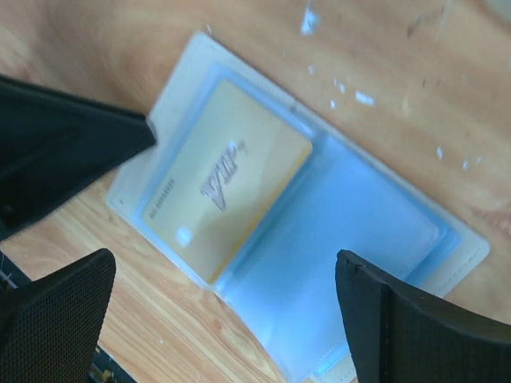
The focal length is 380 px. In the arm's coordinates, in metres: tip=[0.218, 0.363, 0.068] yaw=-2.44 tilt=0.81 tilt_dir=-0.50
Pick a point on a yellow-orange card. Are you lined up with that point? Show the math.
Yellow-orange card: pixel (244, 152)
Going straight down, the gripper lands at: (253, 242)
Gap right in the picture ~ -0.004 m
Gap up in the picture ~ 0.042 m
Picture right, in the arm's axes = (cos(yaw), sin(yaw)) = (cos(-2.44), sin(-2.44)) = (-0.764, -0.645)
Picture up, in the arm's axes = (-sin(yaw), cos(yaw)) = (0.645, -0.764)
Move = gap right * picture right + gap up * picture up = -0.004 * (-0.764, -0.645) + 0.042 * (0.645, -0.764) = (0.030, -0.030) m
Target = tip + move = (0.218, 0.363) + (0.030, -0.030) = (0.248, 0.333) m
Distance to move = sqrt(0.030**2 + (-0.030)**2) = 0.042 m
Lined up (within 0.02 m)? 0.042 >= 0.02, so no
